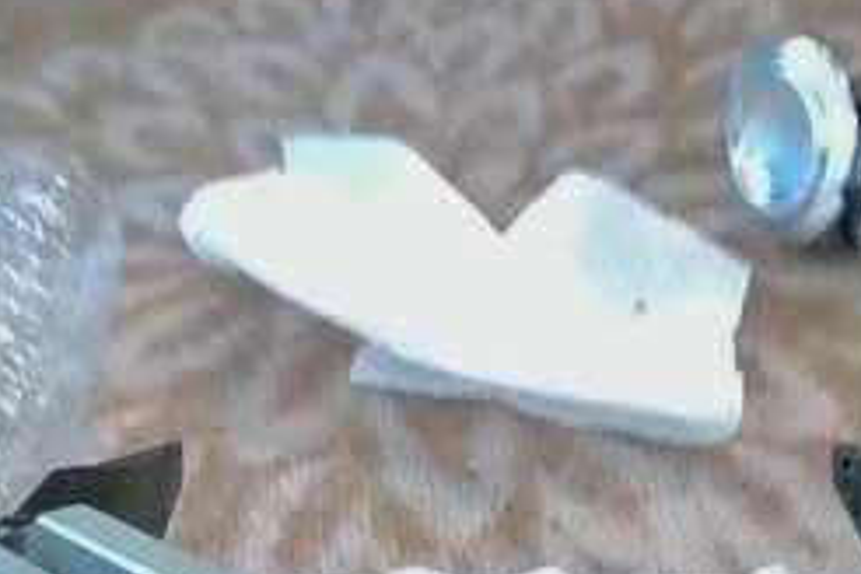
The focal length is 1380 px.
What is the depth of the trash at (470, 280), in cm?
41.6
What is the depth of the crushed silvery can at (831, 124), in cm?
43.5
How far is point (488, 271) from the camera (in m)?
0.40
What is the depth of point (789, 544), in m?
0.35
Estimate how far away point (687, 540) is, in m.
0.35
